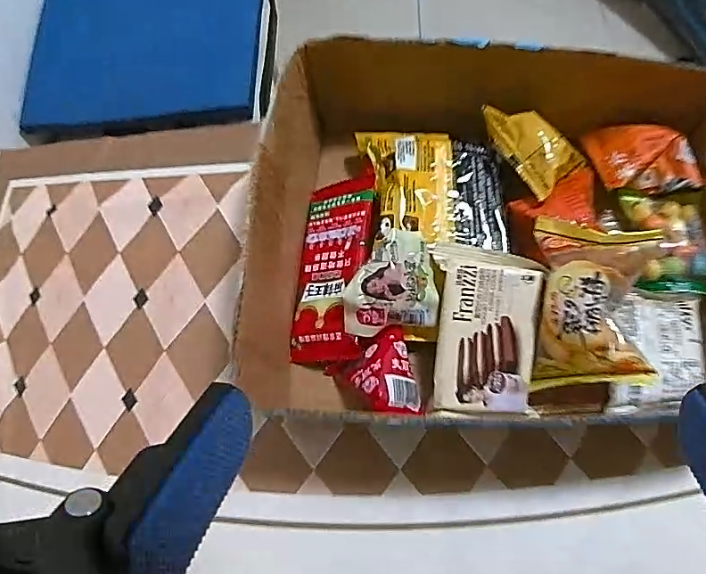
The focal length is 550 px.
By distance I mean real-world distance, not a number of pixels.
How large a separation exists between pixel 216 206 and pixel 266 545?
0.813 ft

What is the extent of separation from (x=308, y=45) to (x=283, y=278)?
15.1 cm

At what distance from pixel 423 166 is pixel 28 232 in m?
0.351

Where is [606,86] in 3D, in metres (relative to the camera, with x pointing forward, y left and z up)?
(0.329, -0.172, 0.137)

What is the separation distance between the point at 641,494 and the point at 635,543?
3.4 centimetres

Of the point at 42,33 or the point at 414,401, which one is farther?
the point at 42,33

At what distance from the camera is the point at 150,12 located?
0.746 meters

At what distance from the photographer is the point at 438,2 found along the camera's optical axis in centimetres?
139.7

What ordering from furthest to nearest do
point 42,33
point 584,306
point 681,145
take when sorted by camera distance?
point 42,33 > point 681,145 > point 584,306

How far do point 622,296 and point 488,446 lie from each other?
0.417 ft

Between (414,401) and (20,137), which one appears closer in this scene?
(414,401)

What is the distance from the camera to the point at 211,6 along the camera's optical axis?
75.9 cm

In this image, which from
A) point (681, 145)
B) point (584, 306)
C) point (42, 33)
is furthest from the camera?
point (42, 33)

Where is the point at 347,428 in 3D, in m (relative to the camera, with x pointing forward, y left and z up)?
(0.346, 0.006, -0.091)

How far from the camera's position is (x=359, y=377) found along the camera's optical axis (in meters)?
0.318

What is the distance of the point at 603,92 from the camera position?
0.333 meters

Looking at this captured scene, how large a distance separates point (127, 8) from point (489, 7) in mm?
1047

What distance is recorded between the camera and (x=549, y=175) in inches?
12.96

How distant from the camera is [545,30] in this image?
4.335 ft

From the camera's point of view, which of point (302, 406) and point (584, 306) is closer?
point (584, 306)

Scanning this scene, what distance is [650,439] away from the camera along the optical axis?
315mm

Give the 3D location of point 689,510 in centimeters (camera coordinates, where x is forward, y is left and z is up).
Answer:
(29.3, -21.4, -15.8)

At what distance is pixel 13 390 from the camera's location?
378 millimetres
